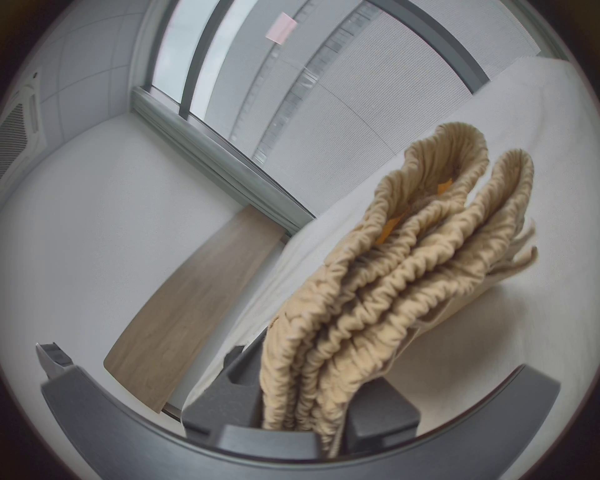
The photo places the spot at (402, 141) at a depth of 67.4 cm.
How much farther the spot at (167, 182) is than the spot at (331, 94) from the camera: 34.6 cm.
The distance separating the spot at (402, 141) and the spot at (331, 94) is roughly 45.5 cm.
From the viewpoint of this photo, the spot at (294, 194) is 121.4 cm away.
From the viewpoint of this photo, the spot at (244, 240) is 112.4 cm away.
